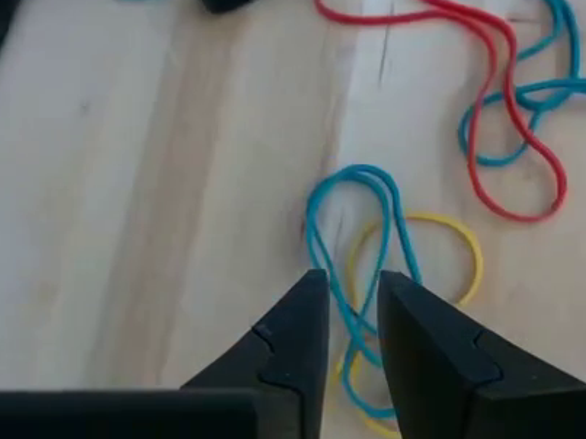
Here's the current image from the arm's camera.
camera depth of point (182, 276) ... 164 mm
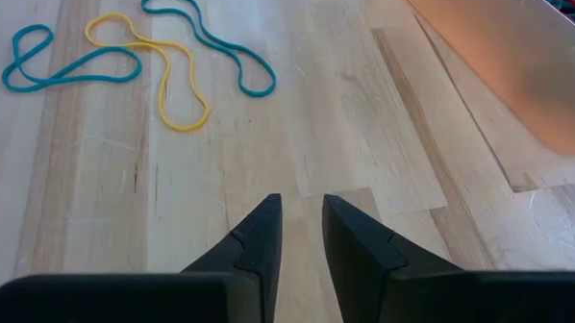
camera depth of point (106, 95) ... 217 mm
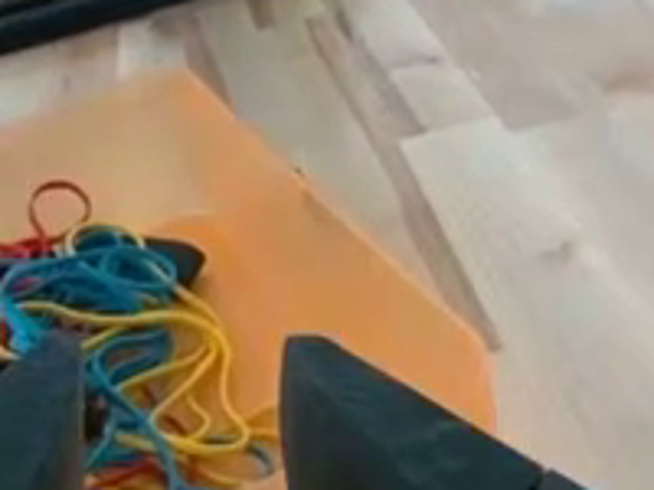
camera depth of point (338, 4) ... 466 mm
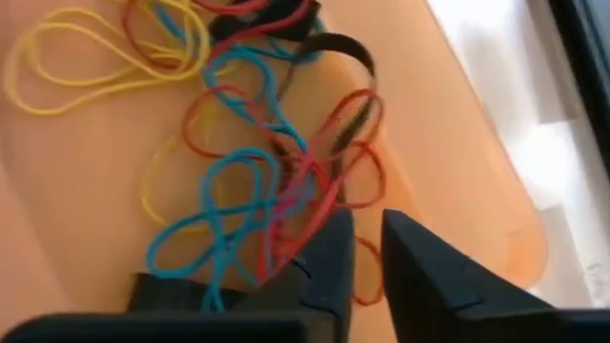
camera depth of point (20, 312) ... 166 mm
